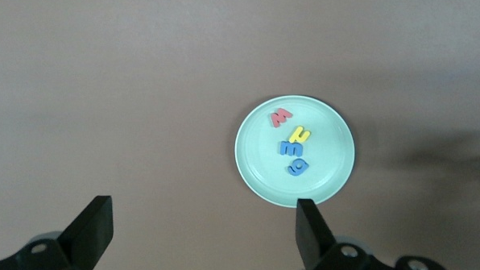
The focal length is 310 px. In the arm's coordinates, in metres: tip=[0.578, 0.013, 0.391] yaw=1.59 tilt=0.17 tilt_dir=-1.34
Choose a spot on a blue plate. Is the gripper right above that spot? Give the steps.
Blue plate: at (287, 169)
Where the gripper would land: (257, 102)
Gap right in the picture ≈ 0.054 m
Gap up in the picture ≈ -0.119 m
Picture right, in the arm's axes = (cos(yaw), sin(yaw)) = (cos(1.59), sin(1.59)) = (-0.019, 1.000)
Picture up, in the arm's axes = (-sin(yaw), cos(yaw)) = (-1.000, -0.019)
Move = gap right * picture right + gap up * picture up = 0.054 * (-0.019, 1.000) + (-0.119) * (-1.000, -0.019) = (0.118, 0.056) m
New position = tip + move = (0.578, 0.013) + (0.118, 0.056) = (0.696, 0.069) m
Distance to move = sqrt(0.118^2 + 0.056^2) = 0.131 m
Lined up (within 0.02 m)? 0.131 >= 0.02, so no
